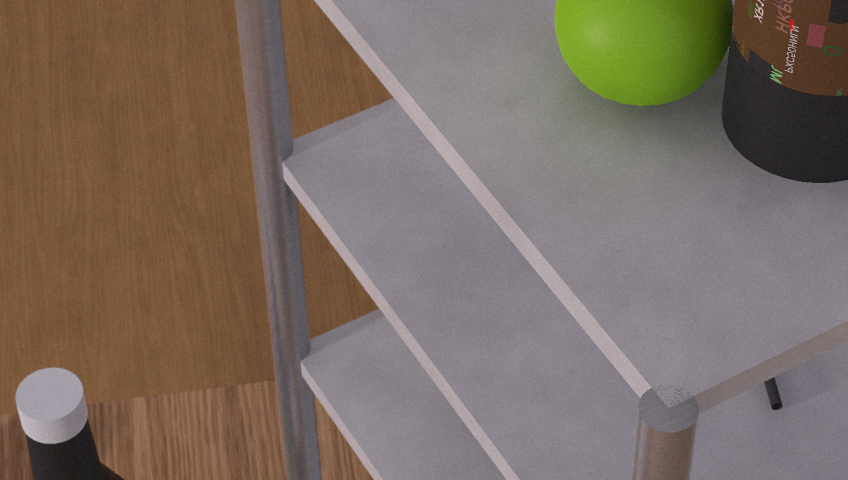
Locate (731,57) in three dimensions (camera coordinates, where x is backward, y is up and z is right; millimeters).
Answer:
(-705, 60, 100)

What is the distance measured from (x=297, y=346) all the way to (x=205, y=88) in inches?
64.02

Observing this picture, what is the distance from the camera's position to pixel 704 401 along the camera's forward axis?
0.658 m

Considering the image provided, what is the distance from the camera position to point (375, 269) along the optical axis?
86.5cm

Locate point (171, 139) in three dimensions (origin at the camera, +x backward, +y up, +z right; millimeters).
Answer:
(-2537, 118, -297)

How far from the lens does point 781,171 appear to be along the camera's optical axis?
0.710 metres

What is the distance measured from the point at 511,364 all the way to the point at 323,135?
146 mm

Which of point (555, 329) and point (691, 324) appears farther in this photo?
point (555, 329)

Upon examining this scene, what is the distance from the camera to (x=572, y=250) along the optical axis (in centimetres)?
69.2

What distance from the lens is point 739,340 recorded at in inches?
26.22

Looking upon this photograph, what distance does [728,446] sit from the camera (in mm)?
804

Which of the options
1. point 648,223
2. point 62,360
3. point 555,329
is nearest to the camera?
point 648,223

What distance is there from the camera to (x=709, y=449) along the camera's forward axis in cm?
80.3

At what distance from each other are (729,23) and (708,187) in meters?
0.055

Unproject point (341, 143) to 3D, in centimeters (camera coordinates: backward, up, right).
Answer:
(-91.3, 4.1, -3.5)

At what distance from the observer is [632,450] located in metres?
0.803

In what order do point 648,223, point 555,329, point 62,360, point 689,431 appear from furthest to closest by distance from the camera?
point 62,360 → point 555,329 → point 648,223 → point 689,431

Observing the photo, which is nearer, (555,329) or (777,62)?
(777,62)

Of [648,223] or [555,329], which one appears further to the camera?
[555,329]

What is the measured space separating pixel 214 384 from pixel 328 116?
0.416 meters

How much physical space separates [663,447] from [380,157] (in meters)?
0.290

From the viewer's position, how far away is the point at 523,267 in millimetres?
865

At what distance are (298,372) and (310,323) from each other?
1337 mm
